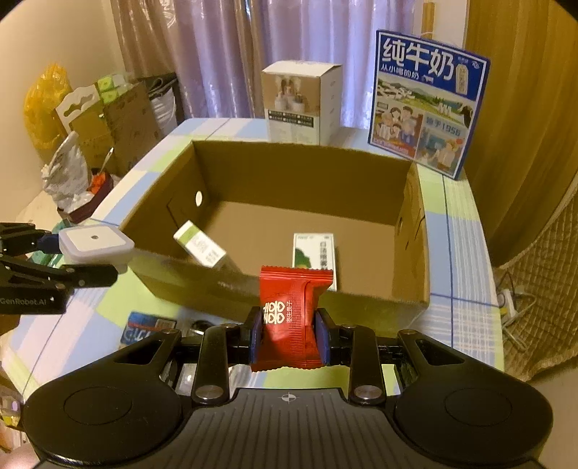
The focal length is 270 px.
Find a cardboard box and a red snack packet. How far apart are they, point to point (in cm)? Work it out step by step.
Cardboard box: at (302, 93), depth ≈ 43.7 cm
Red snack packet: at (289, 292), depth ≈ 12.5 cm
Gap across the image ≈ 30.3 cm
Depth gap = 43.7 - 12.5 = 31.2 cm
Distance = √(gap across the image² + depth gap²) = √(30.3² + 31.2²) = 43.5 cm
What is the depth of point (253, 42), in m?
0.88
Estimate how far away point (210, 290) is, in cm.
25.8
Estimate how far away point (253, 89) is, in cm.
115.4
